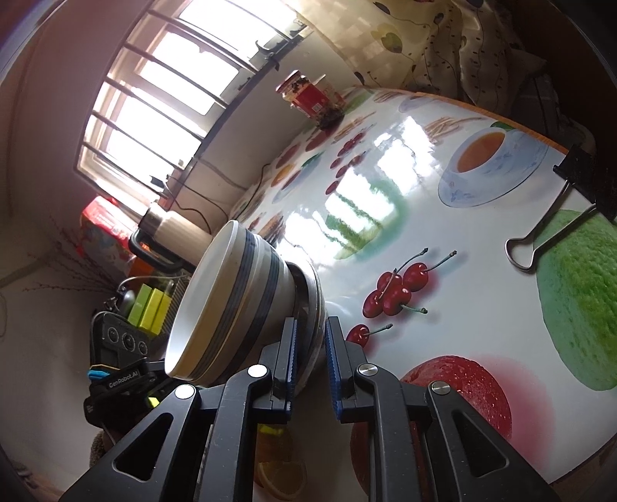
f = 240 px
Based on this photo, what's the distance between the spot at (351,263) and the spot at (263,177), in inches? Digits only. 22.0
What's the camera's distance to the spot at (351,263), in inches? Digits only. 7.1
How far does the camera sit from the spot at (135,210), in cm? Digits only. 77.8
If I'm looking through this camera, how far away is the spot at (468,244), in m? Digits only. 0.111
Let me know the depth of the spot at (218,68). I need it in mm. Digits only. 544
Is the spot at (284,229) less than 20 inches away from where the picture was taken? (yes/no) Yes.
